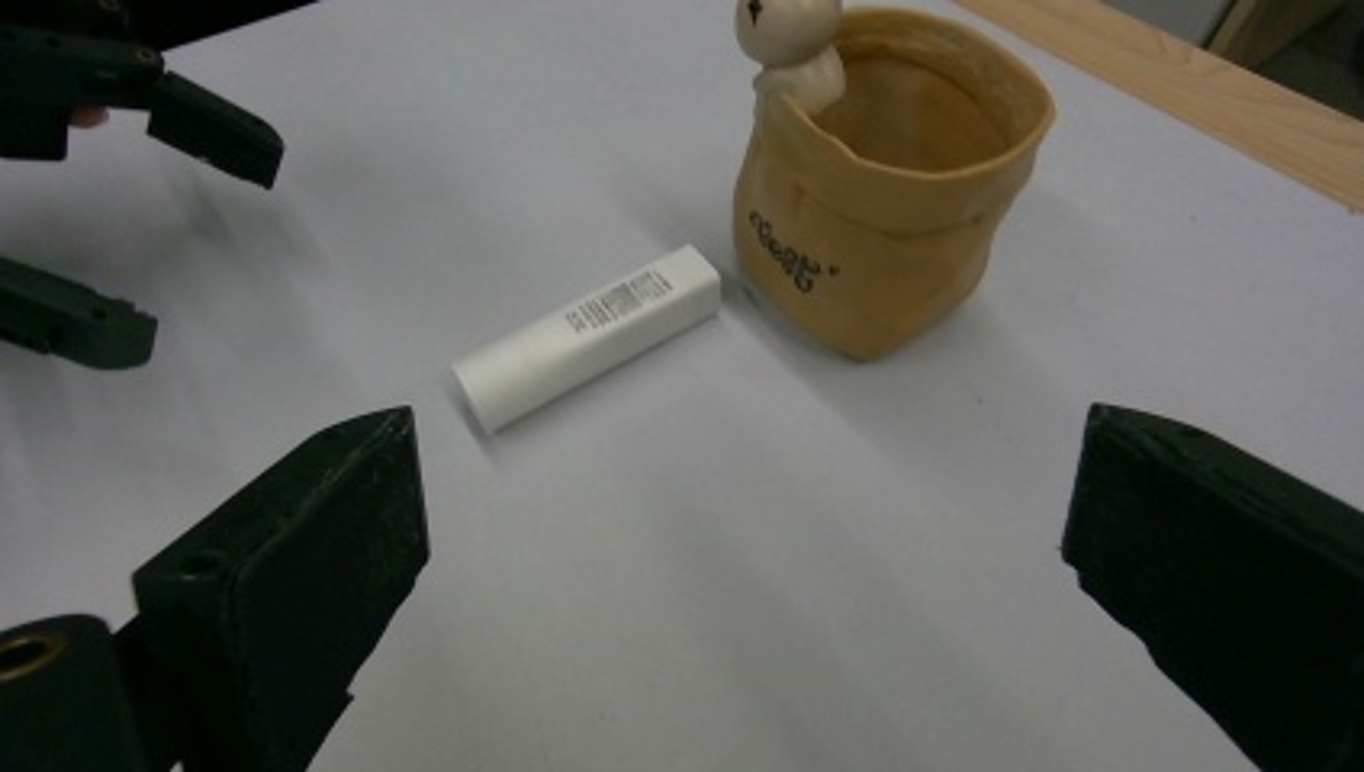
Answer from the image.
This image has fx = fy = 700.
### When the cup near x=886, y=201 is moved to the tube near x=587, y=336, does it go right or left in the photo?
Left

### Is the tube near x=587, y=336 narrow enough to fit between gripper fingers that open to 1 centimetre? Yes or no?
No

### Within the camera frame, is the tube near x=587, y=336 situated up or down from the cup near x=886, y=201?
Down

